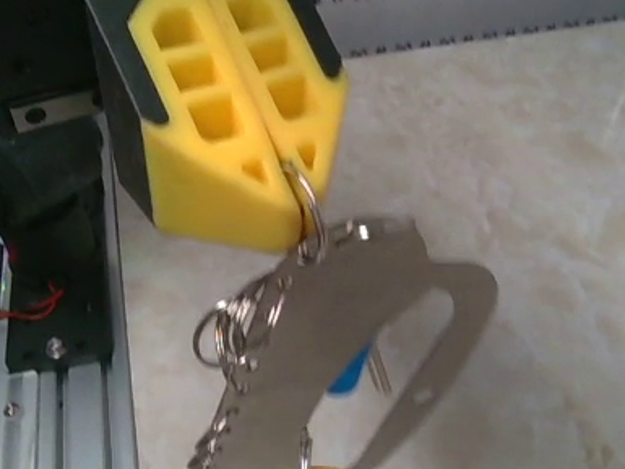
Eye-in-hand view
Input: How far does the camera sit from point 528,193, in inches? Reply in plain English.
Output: Approximately 22.1 inches.
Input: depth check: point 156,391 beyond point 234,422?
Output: yes
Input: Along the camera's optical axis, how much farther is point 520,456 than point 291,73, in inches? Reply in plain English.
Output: Point 520,456 is 9.4 inches farther back.
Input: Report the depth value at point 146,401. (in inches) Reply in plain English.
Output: Roughly 16.1 inches from the viewpoint.
